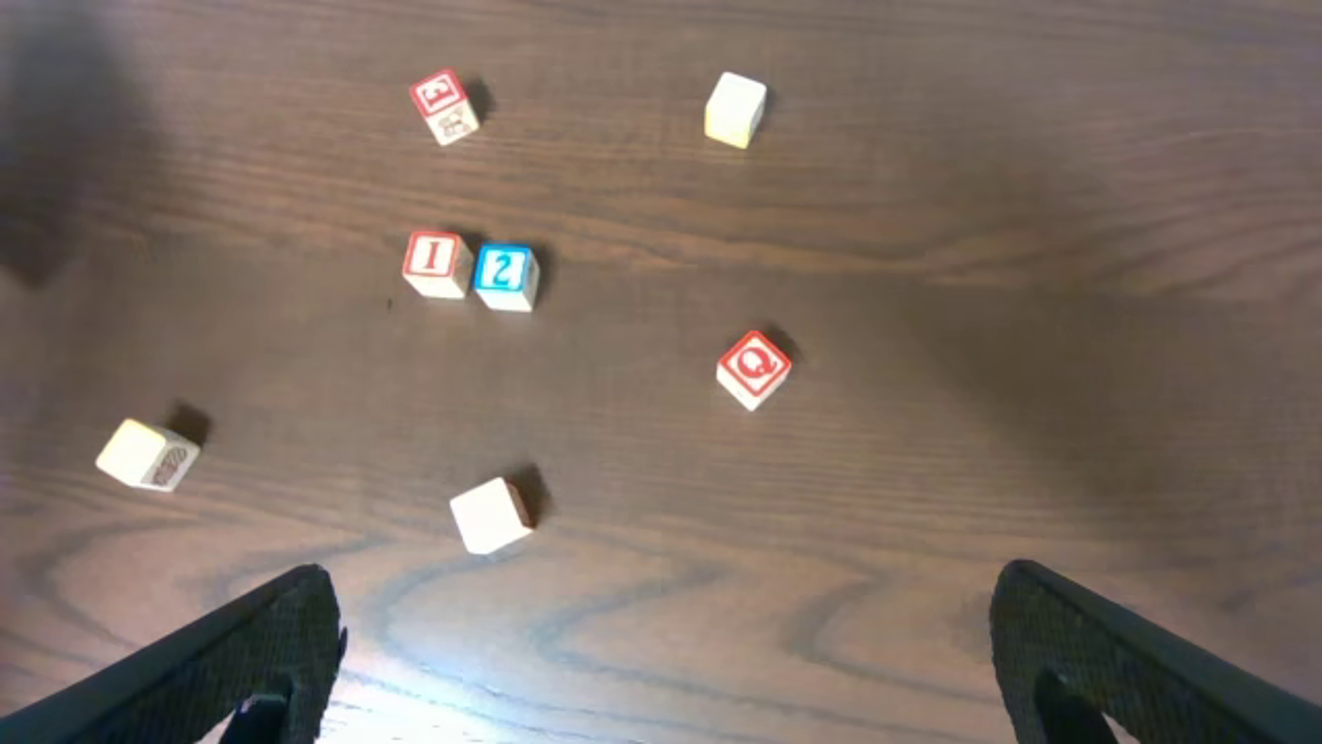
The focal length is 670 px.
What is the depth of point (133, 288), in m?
0.44
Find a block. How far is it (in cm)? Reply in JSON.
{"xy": [754, 364], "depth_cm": 37.3}
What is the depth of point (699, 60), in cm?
47.0
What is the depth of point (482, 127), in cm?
46.5
